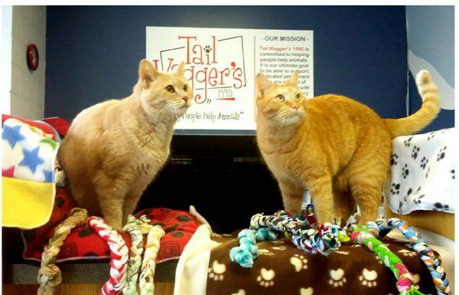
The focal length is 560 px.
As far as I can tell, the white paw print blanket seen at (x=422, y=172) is 1.41 m from the camera.
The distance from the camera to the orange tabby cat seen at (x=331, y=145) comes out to 1.59 m.
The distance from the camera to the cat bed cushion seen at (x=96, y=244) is 1.21 m.
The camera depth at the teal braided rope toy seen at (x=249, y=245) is 1.18 m.
